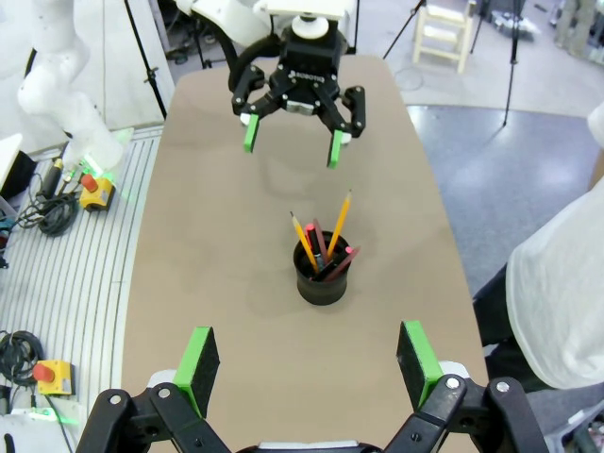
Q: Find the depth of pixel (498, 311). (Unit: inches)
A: 28.2 in
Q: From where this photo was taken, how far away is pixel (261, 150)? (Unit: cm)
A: 72.0 cm
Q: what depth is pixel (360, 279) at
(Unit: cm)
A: 56.4 cm
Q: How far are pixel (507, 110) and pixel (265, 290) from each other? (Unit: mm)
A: 2294 mm
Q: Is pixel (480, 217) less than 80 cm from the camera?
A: no
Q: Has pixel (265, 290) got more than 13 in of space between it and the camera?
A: yes
